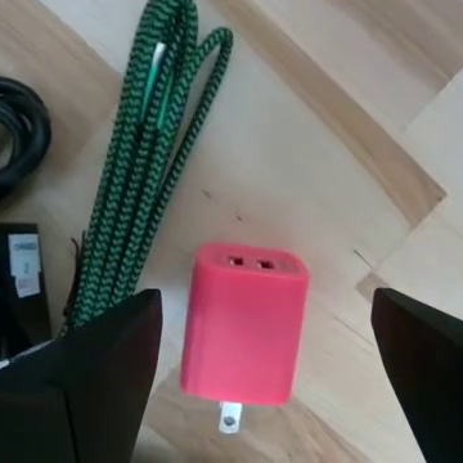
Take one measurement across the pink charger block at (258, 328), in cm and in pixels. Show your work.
Actual span ~ 3.2 cm
Endpoints: (187, 318), (301, 335)
Apparent span = sqrt((301 - 187)**2 + (335 - 318)**2) = 115 px
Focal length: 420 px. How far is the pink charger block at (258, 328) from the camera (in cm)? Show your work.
Depth = focal length * actual span / apparent span = 420 * 3.2 / 115 = 11.7 cm
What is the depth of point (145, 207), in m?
0.12
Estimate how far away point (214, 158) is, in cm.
13.6
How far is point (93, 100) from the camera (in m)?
0.13
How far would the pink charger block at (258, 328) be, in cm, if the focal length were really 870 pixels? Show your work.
Depth = focal length * actual span / apparent span = 870 * 3.2 / 115 = 24.2 cm
